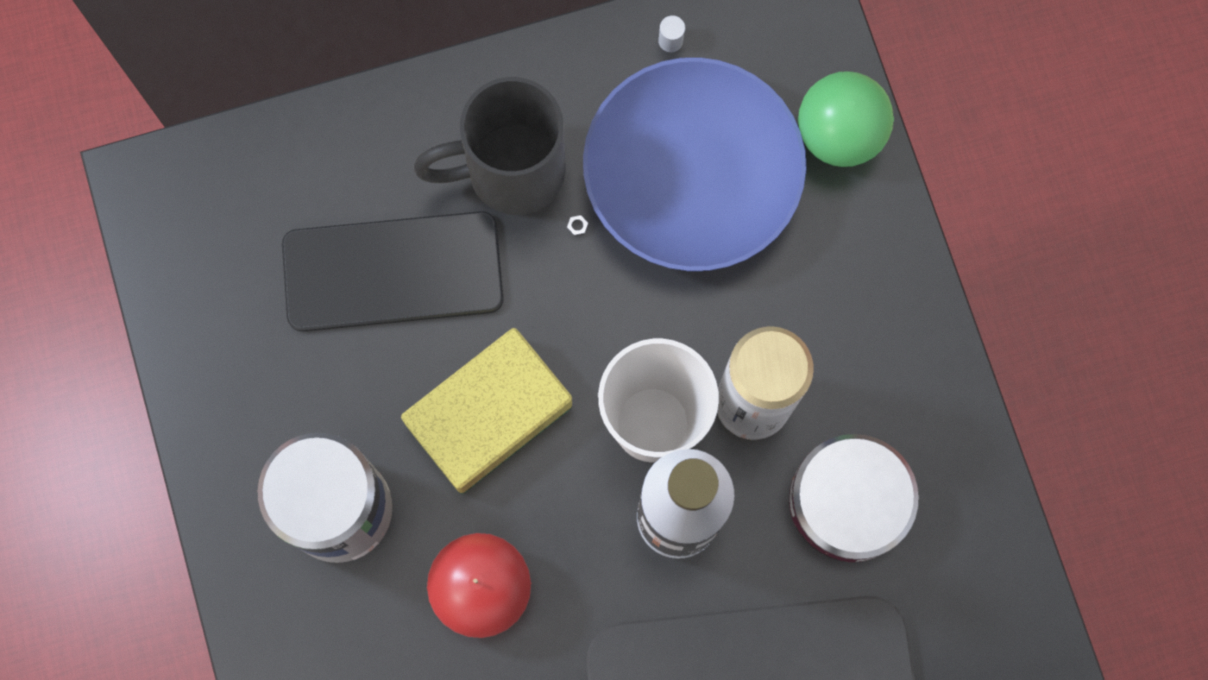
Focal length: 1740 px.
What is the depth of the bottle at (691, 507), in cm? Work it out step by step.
Real size ≈ 5.5 cm
Edge pixels: (643, 483), (723, 523)
Size in pixels = √((723 − 643)² + (523 − 483)²) = 89 px
Depth = focal length × real size ÷ size in pixels = 1740 × 5.5 ÷ 89 = 107.5 cm
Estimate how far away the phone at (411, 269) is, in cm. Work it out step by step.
Real size ≈ 15.3 cm
Edge pixels: (284, 281), (499, 261)
Size in pixels = √((499 − 284)² + (281 − 261)²) = 216 px
Depth = focal length × real size ÷ size in pixels = 1740 × 15.3 ÷ 216 = 123.2 cm
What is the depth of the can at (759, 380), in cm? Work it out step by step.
Real size ≈ 5.0 cm
Edge pixels: (729, 360), (796, 405)
Size in pixels = √((796 − 729)² + (405 − 360)²) = 81 px
Depth = focal length × real size ÷ size in pixels = 1740 × 5.0 ÷ 81 = 107.4 cm
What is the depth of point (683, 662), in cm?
117.9
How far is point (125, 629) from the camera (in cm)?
181.3
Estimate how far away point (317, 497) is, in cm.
110.0
